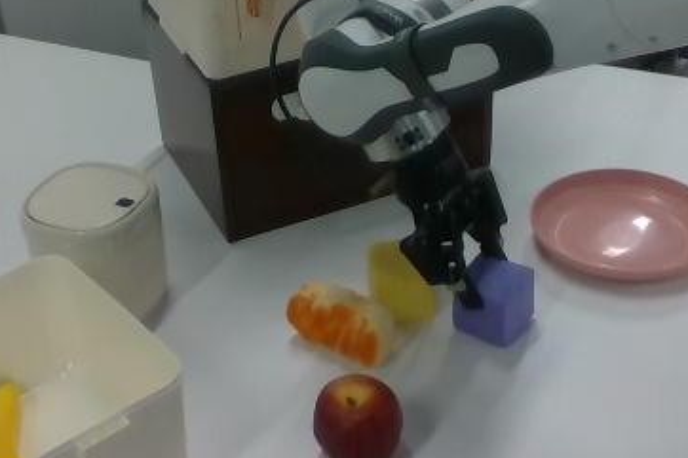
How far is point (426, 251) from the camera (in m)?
1.091
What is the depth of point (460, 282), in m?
1.122
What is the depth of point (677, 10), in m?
0.737
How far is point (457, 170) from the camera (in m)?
1.097
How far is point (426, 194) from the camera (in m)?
1.094
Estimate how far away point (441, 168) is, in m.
1.089
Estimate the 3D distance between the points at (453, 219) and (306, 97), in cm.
23.2
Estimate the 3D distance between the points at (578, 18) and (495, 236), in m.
0.403
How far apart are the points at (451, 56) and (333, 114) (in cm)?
13.6
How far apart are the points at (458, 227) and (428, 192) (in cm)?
5.2
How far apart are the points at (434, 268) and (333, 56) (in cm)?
26.8
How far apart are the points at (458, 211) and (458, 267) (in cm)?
5.4
